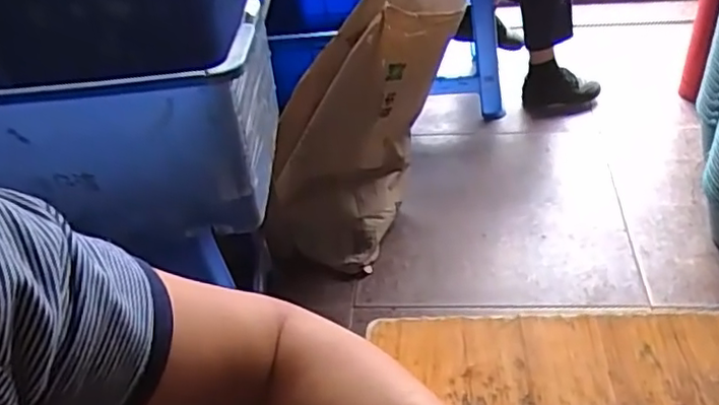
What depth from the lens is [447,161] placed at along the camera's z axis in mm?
1717

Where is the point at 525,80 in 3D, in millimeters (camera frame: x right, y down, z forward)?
(481, -353, 1833)

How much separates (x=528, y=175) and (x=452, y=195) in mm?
203

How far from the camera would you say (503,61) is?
1.81 metres

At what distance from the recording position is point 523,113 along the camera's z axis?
1.82 m

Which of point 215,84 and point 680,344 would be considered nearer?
point 680,344

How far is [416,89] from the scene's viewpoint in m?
1.30

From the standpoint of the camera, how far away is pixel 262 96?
0.96 metres

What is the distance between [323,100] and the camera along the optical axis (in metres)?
1.30

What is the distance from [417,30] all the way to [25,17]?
2.054 feet

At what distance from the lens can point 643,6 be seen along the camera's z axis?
2.18 meters

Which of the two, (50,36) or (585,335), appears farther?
(50,36)

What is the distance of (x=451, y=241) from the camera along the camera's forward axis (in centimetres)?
150.8

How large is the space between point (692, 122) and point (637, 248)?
0.53 meters

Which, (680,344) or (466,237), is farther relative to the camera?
(466,237)

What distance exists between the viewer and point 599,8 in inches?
83.90

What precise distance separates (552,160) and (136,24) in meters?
1.07

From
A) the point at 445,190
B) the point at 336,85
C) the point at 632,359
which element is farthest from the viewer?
the point at 445,190

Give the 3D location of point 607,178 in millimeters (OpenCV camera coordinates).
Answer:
(625, -61, 1586)

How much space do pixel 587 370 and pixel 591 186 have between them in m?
1.30

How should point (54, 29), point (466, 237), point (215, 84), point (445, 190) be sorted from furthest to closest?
point (445, 190) > point (466, 237) > point (54, 29) > point (215, 84)

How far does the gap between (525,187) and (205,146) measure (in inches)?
40.07

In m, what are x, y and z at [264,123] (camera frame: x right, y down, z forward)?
(-0.143, -0.120, 0.985)
